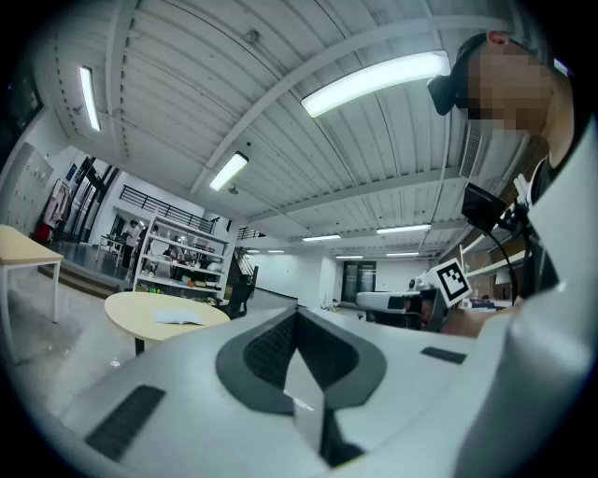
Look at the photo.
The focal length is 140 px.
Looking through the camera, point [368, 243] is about 5.16 m away.
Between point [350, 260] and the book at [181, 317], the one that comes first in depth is the book at [181, 317].
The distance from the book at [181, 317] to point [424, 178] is 3.34 m.
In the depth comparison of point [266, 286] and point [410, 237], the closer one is point [410, 237].
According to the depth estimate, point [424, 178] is 1.66 m from the camera.
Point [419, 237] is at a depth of 3.89 m.
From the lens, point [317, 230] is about 4.73 m away.
